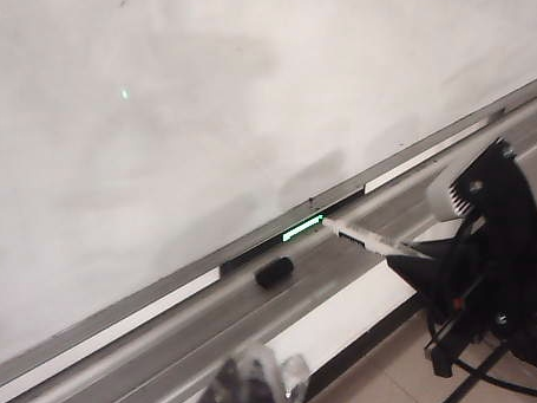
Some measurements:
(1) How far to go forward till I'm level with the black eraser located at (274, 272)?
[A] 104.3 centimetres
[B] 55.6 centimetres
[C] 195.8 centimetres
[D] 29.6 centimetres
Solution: [D]
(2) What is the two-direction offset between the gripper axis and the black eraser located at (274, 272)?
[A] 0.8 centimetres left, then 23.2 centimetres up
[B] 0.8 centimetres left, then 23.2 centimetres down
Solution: [B]
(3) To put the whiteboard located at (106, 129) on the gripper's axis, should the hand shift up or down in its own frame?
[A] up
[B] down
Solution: [B]
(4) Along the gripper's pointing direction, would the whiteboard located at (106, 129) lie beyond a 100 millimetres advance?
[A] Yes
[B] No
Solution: [A]
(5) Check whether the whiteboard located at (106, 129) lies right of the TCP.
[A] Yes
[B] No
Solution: [B]
